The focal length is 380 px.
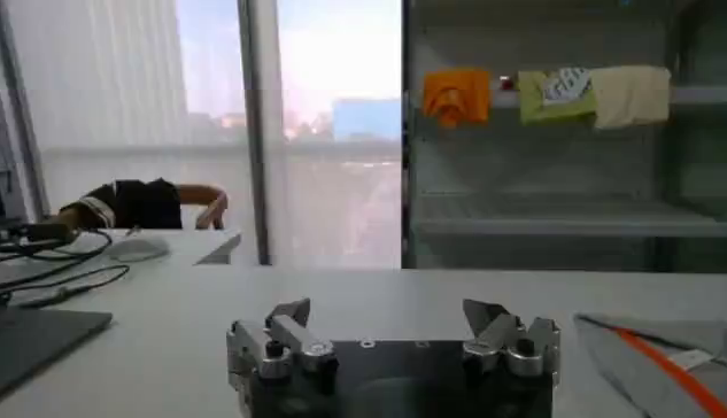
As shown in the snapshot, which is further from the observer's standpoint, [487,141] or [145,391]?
[487,141]

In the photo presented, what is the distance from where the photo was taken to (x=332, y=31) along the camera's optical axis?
1.651 meters

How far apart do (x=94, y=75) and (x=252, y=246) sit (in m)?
1.128

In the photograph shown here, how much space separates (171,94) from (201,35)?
0.316m

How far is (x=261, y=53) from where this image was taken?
5.635 ft

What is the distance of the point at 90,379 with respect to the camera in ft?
1.146

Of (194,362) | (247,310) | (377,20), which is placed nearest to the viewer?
(194,362)

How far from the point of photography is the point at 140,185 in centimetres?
162.5

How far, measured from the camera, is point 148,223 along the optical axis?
5.270ft

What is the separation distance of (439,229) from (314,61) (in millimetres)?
1016

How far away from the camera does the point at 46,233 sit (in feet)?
2.451

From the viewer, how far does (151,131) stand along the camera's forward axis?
6.126 ft

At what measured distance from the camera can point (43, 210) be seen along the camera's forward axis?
1.979m

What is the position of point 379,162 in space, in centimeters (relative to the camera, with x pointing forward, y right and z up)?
(172.9, 7.3, 21.1)

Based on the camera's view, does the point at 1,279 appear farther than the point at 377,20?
No

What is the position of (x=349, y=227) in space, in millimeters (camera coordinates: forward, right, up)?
(1811, -65, -91)

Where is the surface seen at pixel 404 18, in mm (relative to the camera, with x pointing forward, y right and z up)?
(1402, 153, 702)

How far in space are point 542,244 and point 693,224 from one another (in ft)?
1.567

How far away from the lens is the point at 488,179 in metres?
1.467

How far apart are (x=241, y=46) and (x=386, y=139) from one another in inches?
30.52

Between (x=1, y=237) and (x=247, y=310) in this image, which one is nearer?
(x=247, y=310)

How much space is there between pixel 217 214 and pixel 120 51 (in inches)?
41.22

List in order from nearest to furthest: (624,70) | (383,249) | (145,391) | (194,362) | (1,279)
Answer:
(145,391) → (194,362) → (1,279) → (624,70) → (383,249)
